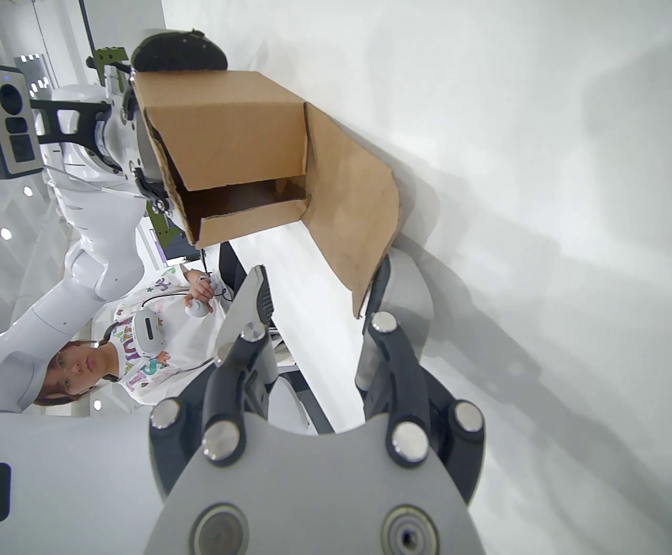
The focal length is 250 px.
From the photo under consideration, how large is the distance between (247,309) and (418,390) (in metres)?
0.066

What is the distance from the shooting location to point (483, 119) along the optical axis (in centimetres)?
6.6

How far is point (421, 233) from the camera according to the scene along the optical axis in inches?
3.80

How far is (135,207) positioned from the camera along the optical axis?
0.378m

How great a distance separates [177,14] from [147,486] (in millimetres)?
691

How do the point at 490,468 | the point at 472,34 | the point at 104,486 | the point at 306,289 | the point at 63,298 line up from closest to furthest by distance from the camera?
1. the point at 472,34
2. the point at 490,468
3. the point at 306,289
4. the point at 104,486
5. the point at 63,298

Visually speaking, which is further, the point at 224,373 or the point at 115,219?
the point at 115,219

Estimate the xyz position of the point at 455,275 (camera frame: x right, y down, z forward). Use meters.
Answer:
(0.044, 0.005, 0.089)

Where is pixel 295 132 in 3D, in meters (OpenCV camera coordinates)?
(-0.021, -0.074, 0.143)

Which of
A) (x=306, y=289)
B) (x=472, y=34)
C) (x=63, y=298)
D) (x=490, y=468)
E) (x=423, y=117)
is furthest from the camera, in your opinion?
(x=63, y=298)

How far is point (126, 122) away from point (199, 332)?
78.6 centimetres

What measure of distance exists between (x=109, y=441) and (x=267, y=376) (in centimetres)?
48.1

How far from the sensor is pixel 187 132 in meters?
0.113

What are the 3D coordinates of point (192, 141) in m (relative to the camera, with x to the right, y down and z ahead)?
(-0.067, -0.057, 0.116)

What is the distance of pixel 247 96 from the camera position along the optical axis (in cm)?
12.8

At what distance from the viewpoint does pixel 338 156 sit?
4.88 inches

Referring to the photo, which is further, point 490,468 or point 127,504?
point 127,504

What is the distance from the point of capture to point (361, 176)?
11.1 centimetres

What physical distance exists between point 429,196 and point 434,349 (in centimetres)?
6.7

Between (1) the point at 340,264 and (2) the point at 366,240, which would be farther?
(1) the point at 340,264

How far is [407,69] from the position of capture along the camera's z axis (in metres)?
0.080

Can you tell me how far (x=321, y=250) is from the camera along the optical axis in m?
0.168

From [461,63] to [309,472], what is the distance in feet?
0.359
